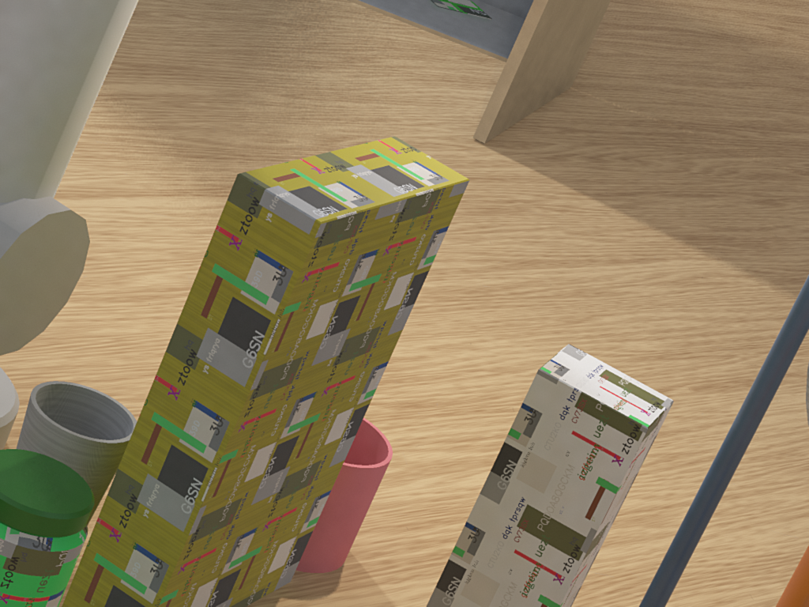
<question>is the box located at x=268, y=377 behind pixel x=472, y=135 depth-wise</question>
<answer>no</answer>
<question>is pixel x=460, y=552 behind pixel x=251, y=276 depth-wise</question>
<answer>yes</answer>
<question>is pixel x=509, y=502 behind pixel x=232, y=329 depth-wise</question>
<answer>yes</answer>
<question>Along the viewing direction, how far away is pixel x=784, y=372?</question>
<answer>1.46 m</answer>
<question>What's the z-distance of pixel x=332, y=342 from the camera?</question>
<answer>1.38 m</answer>
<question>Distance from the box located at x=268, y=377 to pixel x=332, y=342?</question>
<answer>0.07 m</answer>
